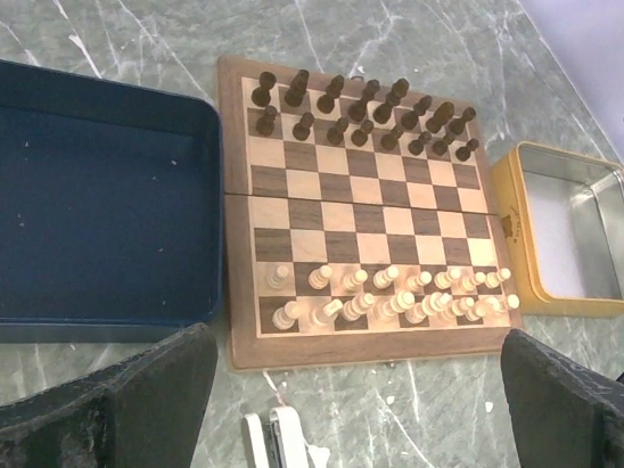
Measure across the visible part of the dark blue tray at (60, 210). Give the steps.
True span ≈ 19.2 cm
Edges: (59, 72), (59, 341)
Span in the image = 341 - 72 = 269 px
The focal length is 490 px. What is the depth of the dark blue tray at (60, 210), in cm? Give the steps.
Distance from the camera = focal length · true span / span in the image = 490 · 19.2 / 269 = 35.0 cm
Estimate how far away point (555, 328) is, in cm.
54.9
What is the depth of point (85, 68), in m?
0.415
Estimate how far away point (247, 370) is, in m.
0.375
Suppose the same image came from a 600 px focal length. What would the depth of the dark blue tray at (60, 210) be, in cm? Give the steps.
Distance from the camera = focal length · true span / span in the image = 600 · 19.2 / 269 = 42.8 cm
